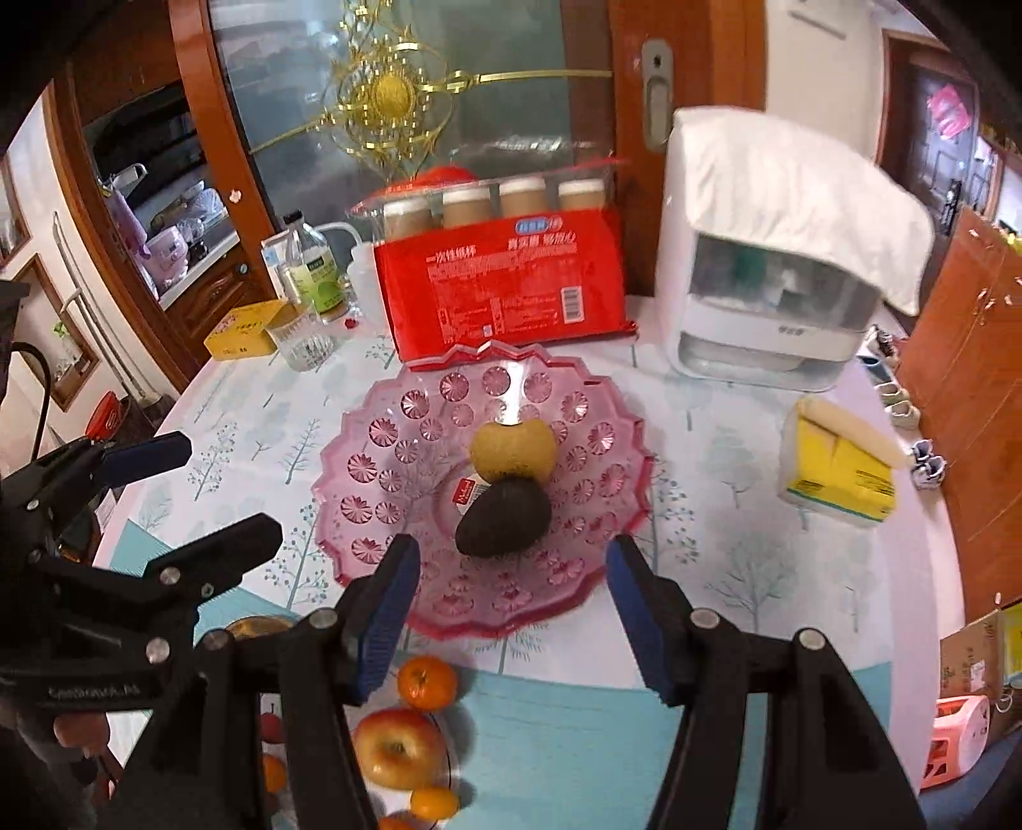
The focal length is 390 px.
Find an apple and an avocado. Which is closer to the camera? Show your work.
Apple: at (399, 747), depth ~ 19.1 cm
Avocado: at (509, 517), depth ~ 28.6 cm
Compare the depths: 19.1 < 28.6
Closer: apple
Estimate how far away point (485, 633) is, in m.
0.219
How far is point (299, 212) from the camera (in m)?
0.449
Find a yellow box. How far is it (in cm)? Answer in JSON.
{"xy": [239, 335], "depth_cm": 53.3}
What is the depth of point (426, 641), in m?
0.282
